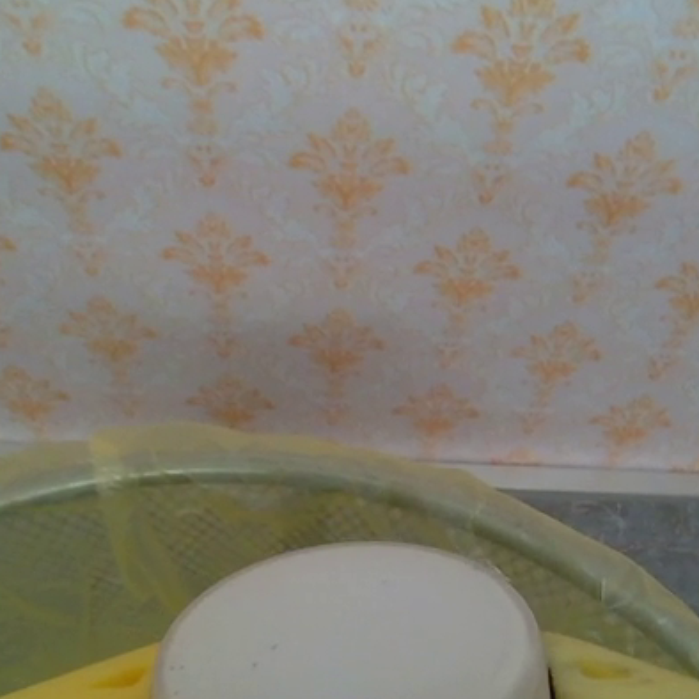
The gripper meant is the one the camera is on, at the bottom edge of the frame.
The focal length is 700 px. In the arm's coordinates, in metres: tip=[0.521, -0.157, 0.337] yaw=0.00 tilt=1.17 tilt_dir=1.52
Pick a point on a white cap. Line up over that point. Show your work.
White cap: at (352, 687)
Spot straight below the gripper: (370, 671)
Gap right in the picture: about -0.005 m
Gap up in the picture: about -0.011 m
Picture right, in the arm's axes = (cos(yaw), sin(yaw)) = (cos(0.00), sin(0.00)) = (1.000, 0.000)
Picture up, in the arm's axes = (-sin(yaw), cos(yaw)) = (0.000, 1.000)
Move = gap right * picture right + gap up * picture up = -0.005 * (1.000, 0.000) + (-0.011) * (0.000, 1.000) = (-0.005, -0.011) m
Goal = tip + move = (0.521, -0.157) + (-0.005, -0.011) = (0.516, -0.168) m
Distance to move = sqrt((-0.005)^2 + (-0.011)^2) = 0.012 m
Lined up before the move (within 0.02 m)? 0.012 < 0.02, so yes
